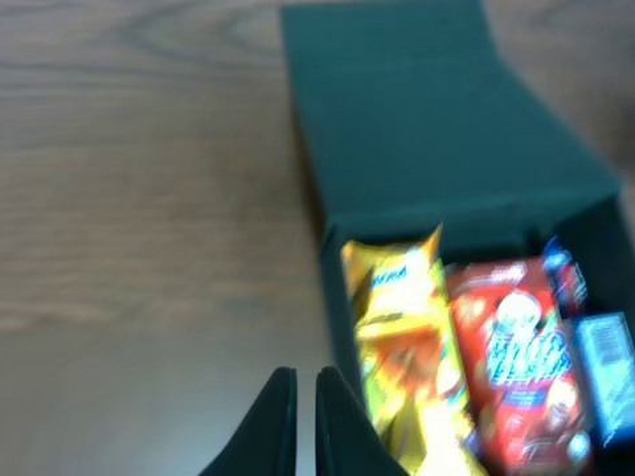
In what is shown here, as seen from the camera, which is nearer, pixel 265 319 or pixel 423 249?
pixel 423 249

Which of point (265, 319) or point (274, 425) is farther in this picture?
point (265, 319)

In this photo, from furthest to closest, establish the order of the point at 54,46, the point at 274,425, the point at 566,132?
the point at 54,46 > the point at 566,132 > the point at 274,425

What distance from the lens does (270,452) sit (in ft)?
0.194

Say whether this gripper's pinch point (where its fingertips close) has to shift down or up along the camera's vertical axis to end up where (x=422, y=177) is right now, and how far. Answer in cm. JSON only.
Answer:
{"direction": "up", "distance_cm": 7.4}

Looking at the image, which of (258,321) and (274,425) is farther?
(258,321)

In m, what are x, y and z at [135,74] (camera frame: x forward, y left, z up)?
(0.372, 0.161, 0.144)

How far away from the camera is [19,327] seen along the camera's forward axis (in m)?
0.305

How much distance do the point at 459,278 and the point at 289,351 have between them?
0.134m

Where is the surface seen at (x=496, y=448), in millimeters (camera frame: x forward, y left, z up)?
(272, -113, -133)

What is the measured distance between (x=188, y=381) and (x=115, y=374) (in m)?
0.052

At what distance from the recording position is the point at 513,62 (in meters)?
0.411

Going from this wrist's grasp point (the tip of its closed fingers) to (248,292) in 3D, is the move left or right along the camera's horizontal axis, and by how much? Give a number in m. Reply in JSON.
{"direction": "left", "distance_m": 0.049}

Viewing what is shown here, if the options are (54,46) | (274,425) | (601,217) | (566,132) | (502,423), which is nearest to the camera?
(274,425)

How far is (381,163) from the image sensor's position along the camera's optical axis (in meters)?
0.297

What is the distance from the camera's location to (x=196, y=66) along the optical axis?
1.245 ft

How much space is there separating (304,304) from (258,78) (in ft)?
0.672

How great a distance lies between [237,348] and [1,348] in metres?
0.170

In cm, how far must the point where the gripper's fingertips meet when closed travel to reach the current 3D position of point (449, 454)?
18.6

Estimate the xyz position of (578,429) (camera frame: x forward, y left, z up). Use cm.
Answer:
(27.6, -16.6, -12.2)

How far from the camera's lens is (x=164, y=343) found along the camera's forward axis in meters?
0.312

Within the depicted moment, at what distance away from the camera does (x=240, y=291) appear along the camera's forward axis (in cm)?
32.8

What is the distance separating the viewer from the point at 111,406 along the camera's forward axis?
0.297 metres

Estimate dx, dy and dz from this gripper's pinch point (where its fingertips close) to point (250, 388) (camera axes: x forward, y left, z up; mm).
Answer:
(215, 45, -75)

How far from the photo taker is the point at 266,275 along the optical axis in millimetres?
333

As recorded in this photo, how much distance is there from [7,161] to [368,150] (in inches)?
11.45

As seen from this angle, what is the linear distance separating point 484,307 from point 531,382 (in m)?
0.054
